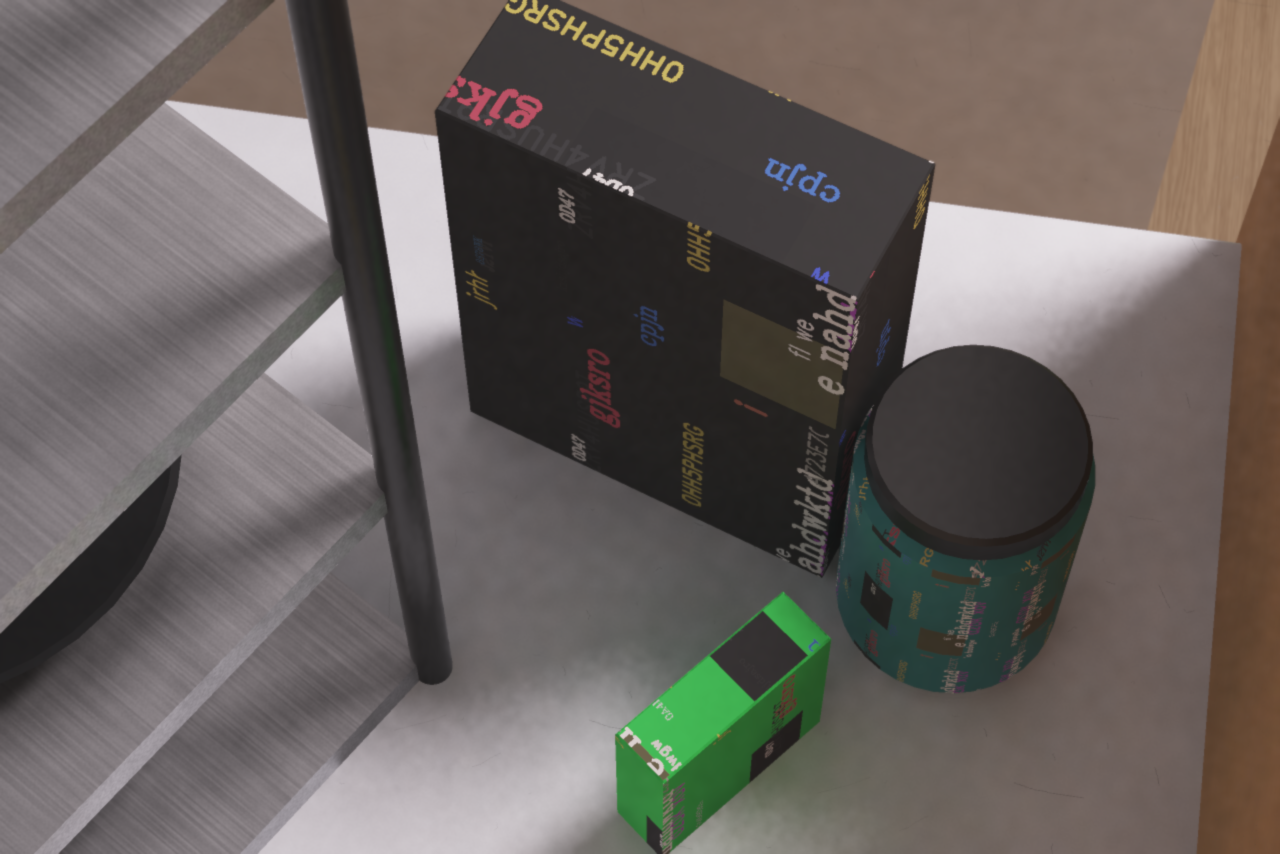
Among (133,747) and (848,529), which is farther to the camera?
(848,529)

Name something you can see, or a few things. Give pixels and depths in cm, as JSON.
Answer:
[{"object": "jar", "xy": [963, 517], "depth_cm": 97.1}]

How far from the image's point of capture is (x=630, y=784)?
101.8 centimetres

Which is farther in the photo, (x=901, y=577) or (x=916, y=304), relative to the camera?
(x=916, y=304)

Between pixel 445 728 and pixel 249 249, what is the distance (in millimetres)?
310

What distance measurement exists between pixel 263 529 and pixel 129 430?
15.2cm

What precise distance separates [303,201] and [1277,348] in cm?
40.1

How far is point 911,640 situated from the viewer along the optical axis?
104.2 centimetres

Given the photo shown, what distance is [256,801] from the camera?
3.436 feet

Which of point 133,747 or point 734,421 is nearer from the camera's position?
point 133,747

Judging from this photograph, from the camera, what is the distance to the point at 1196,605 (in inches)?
43.22

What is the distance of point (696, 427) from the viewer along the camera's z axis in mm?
1047

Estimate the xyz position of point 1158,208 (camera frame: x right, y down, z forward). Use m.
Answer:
(0.346, -0.146, 1.927)

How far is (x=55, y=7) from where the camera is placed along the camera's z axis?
0.675 meters

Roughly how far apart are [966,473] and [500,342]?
192mm

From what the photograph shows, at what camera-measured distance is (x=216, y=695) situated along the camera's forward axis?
106.6cm

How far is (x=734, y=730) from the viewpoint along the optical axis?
999mm

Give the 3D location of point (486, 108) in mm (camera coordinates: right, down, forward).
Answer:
(-50, -104, 946)
